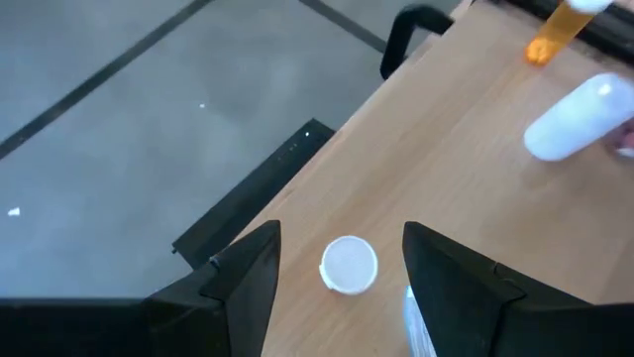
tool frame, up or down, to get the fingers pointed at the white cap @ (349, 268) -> In the tool frame, pointing straight at the white cap @ (349, 268) requires the gripper to move down.
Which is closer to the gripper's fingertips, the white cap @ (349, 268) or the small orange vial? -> From the fingertips, the nearer of the white cap @ (349, 268) and the small orange vial is the white cap.
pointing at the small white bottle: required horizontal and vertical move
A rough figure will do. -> The alignment correction needed for the small white bottle in the gripper's frame is 15 centimeters to the right and 3 centimeters up.
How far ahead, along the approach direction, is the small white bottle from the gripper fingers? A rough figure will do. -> Only counting the approach direction, the small white bottle is forward of the fingertip plane by 9 centimeters.
